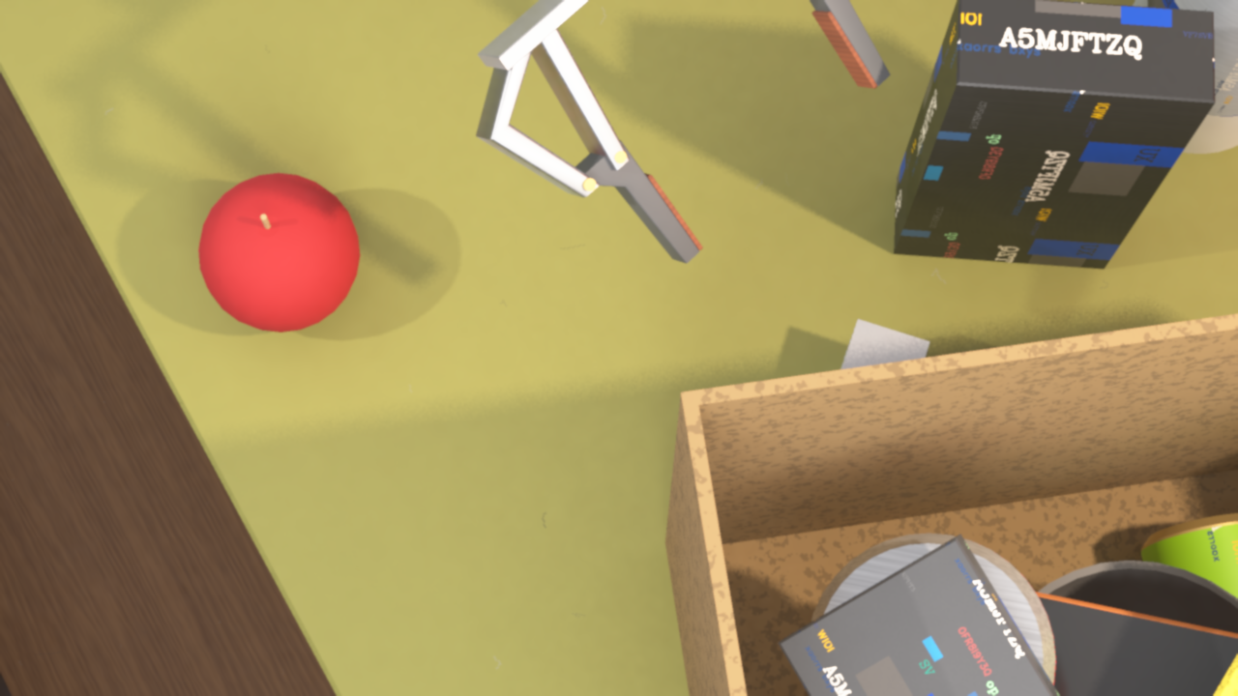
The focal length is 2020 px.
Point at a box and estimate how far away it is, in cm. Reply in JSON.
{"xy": [1050, 129], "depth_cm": 74.8}
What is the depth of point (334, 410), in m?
0.862
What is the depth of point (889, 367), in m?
0.637
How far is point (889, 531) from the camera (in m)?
0.843
